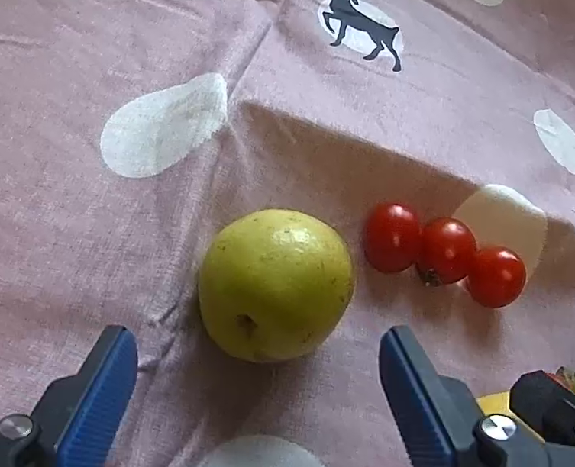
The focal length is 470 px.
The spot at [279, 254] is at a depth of 14.4 cm.
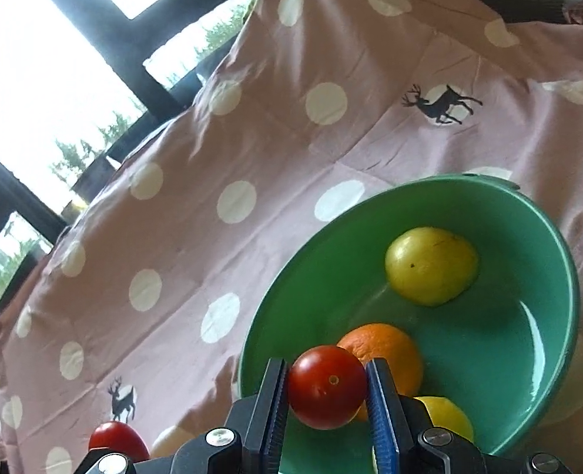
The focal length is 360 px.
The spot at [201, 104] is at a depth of 59.0 cm.
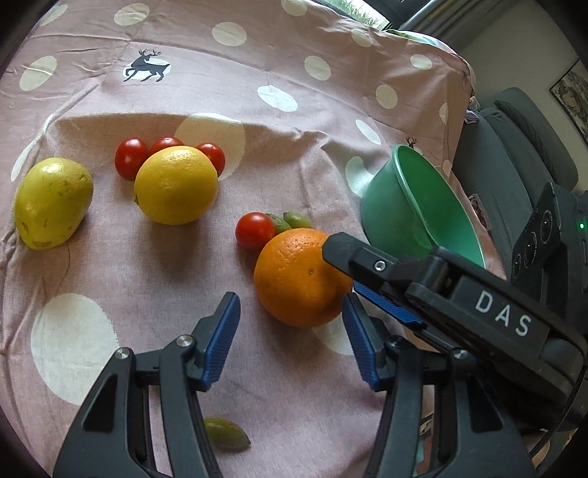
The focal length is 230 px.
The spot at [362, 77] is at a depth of 40.6 cm.
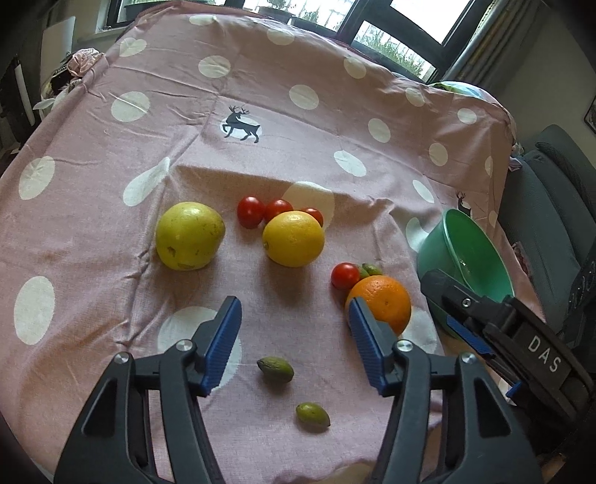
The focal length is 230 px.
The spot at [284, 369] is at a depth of 14.4 cm.
